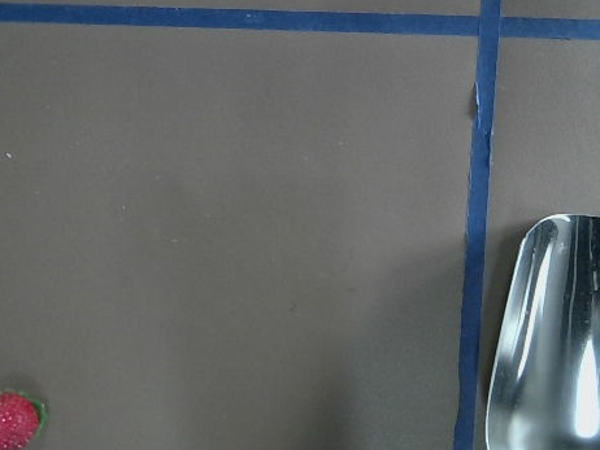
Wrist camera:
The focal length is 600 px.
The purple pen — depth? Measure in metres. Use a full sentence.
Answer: I can't tell, because I don't see any purple pen.
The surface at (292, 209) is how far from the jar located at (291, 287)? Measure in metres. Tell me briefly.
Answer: I can't find the jar in this picture.
Would the metal scoop be more than 0.2 meters from the camera in this shot?
Answer: yep
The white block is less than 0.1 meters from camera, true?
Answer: I can't find the white block in this picture.
